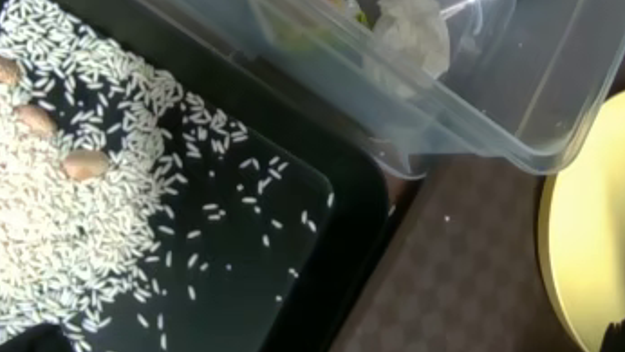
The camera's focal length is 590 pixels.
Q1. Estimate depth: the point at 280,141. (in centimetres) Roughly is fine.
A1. The point at 280,141 sits about 29 cm away.

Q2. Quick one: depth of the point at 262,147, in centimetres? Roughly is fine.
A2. I'd estimate 29 cm.

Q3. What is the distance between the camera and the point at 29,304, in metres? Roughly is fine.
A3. Maybe 0.25 m.

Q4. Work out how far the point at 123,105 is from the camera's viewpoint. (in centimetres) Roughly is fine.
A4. Estimated at 27 cm.

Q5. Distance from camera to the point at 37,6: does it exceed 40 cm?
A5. no

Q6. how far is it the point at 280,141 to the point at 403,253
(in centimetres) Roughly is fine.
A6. About 9 cm apart.

